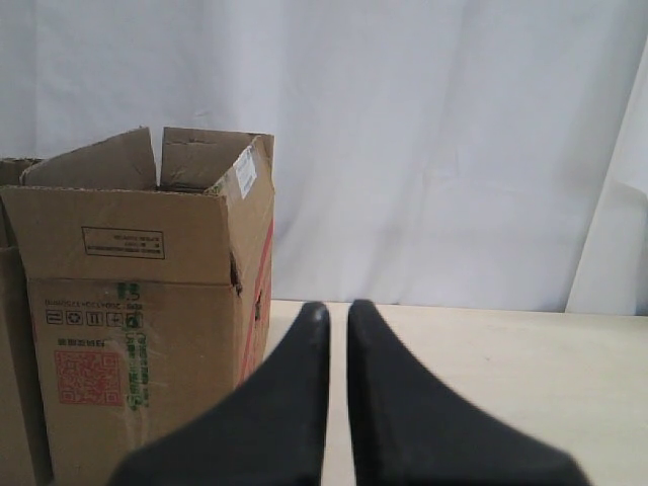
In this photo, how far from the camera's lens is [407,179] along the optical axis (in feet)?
2.132

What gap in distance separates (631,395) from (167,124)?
0.612 m

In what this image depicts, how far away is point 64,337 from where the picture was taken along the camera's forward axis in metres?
0.375

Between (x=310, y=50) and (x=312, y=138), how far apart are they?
0.348ft

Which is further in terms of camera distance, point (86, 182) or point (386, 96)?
point (386, 96)

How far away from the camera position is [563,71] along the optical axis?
1.966 feet

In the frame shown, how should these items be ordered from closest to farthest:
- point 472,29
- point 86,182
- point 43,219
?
point 43,219 < point 86,182 < point 472,29

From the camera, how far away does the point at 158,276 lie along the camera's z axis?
350mm

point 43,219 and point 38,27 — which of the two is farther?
point 38,27

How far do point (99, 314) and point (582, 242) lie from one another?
0.591 meters

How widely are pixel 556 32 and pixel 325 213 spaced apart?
350mm

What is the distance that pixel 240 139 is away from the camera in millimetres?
611

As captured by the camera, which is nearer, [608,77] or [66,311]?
[66,311]

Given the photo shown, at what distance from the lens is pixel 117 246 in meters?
0.344

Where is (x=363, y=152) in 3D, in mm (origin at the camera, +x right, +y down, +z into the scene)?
(53, -91, 641)

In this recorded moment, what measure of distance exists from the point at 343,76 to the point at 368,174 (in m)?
0.127

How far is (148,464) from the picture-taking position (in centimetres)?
5.3

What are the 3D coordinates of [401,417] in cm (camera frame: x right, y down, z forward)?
(1.1, 2.6, 6.8)

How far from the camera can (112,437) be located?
0.391 metres

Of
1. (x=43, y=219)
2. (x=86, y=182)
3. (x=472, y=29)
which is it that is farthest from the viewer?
(x=472, y=29)

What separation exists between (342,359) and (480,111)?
0.343m

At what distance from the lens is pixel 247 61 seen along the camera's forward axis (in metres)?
0.619

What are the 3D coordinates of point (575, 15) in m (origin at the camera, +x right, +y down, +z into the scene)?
(0.291, -0.239, 0.581)
